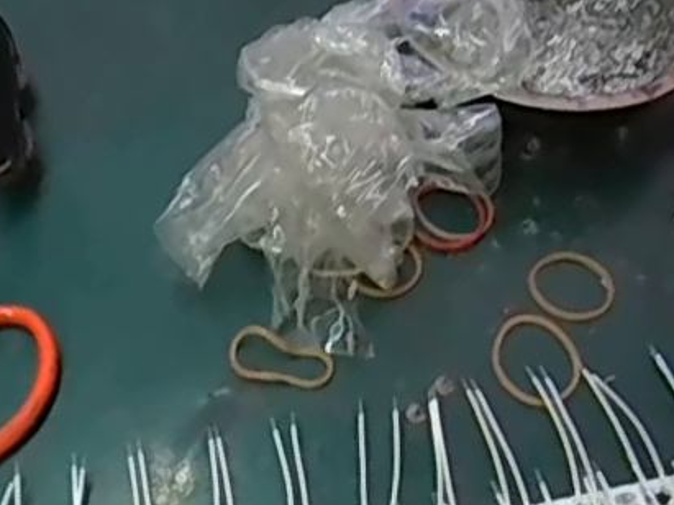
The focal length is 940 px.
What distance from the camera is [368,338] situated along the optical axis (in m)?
0.32

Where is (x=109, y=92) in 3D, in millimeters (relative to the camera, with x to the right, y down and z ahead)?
(-210, -148, 867)

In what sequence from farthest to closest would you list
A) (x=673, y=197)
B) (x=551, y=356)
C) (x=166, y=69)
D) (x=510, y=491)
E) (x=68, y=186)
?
(x=68, y=186) → (x=166, y=69) → (x=673, y=197) → (x=551, y=356) → (x=510, y=491)

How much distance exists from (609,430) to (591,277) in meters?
0.06

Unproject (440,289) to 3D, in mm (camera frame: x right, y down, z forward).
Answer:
(37, 13, 331)

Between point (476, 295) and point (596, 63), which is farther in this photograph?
point (596, 63)

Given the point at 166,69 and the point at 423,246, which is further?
the point at 166,69

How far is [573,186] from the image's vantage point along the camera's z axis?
35.8cm

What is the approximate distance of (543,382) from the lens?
11.97 inches

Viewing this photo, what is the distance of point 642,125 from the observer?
0.37 m

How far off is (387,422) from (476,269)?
0.07 meters

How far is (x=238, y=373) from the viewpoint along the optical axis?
305 mm

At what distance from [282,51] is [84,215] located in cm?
63.6

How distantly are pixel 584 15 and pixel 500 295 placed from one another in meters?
0.14

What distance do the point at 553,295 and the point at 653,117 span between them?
3.80 inches

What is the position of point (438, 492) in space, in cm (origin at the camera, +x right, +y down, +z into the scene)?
(3.1, 7.3, 28.4)

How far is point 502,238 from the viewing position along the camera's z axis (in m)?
0.34

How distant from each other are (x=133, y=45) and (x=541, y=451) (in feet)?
2.10

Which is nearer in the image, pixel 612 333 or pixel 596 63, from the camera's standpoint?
pixel 612 333

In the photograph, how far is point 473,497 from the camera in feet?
0.94

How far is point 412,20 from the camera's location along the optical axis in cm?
33.8

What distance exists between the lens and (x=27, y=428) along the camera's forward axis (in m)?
0.29

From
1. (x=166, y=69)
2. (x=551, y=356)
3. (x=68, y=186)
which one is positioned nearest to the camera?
(x=551, y=356)
